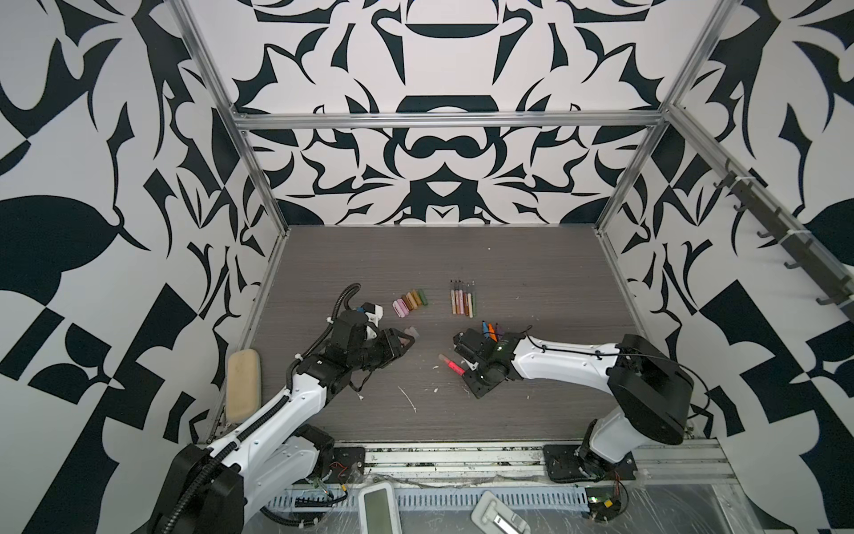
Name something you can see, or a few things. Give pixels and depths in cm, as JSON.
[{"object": "green pen pink cap", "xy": [474, 300], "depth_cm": 102.4}, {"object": "white tablet device", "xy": [378, 508], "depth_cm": 66.8}]
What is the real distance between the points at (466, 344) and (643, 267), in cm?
67.9
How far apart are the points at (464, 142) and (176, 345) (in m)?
0.905
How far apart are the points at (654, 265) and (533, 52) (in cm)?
69.0
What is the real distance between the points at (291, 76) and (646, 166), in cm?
105.6
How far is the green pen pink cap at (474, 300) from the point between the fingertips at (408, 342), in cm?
28.7
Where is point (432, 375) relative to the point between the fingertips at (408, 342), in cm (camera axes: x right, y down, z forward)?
5.7, 10.2, 6.8
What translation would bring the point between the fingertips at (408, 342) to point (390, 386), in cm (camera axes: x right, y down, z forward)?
-5.0, 12.6, 4.9
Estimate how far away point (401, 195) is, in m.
1.173
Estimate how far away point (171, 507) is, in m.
0.407
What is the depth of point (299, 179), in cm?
112.7
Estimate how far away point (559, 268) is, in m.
1.124
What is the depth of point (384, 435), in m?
0.800
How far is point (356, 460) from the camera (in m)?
0.753
